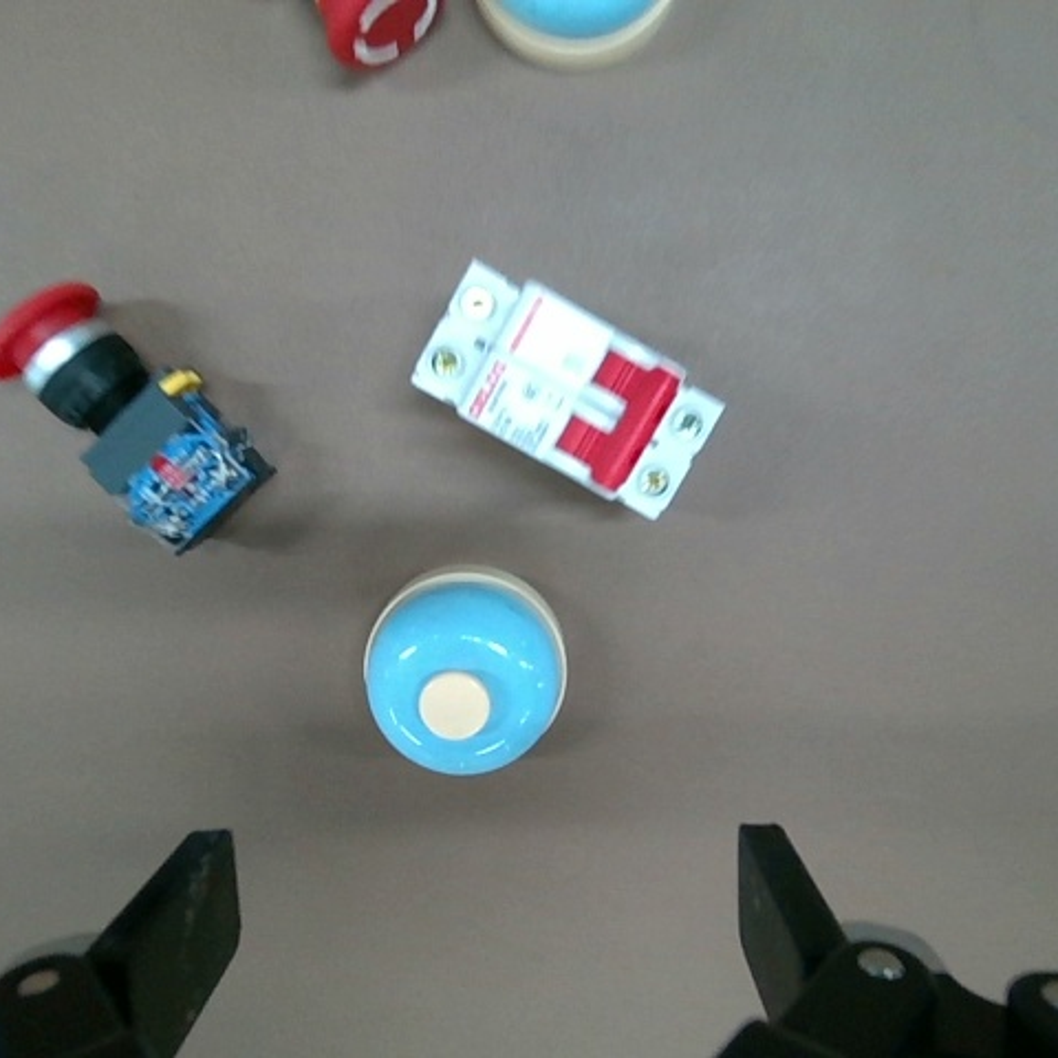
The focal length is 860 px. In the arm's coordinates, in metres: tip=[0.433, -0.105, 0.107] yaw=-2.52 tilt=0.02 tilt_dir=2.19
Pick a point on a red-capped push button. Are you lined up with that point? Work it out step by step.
Red-capped push button: at (358, 38)
Where the gripper would land: (502, 702)
Gap right in the picture ≈ -0.035 m
Gap up in the picture ≈ 0.183 m
Picture right, in the arm's axes = (cos(yaw), sin(yaw)) = (cos(-2.52), sin(-2.52)) = (-0.813, -0.582)
Picture up, in the arm's axes = (-sin(yaw), cos(yaw)) = (0.582, -0.813)
Move = gap right · picture right + gap up · picture up = -0.035 · (-0.813, -0.582) + 0.183 · (0.582, -0.813) = (0.135, -0.128) m
Goal = tip + move = (0.433, -0.105) + (0.135, -0.128) = (0.568, -0.233) m
Length of the move = √(0.135² + (-0.128)²) = 0.186 m
Lined up (within 0.02 m)? 0.186 ≥ 0.02, so no
